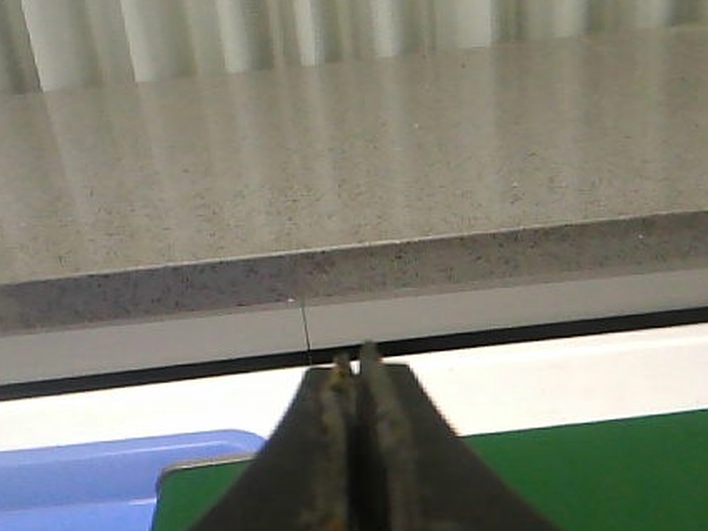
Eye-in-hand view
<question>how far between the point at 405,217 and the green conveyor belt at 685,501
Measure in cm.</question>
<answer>30.0 cm</answer>
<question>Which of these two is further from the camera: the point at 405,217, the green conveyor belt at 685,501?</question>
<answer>the point at 405,217</answer>
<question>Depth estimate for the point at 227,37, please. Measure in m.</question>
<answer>1.032 m</answer>
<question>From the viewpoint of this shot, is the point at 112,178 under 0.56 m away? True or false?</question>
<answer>false</answer>
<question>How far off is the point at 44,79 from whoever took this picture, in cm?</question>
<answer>104.6 cm</answer>
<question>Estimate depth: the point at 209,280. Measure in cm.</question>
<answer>58.1 cm</answer>
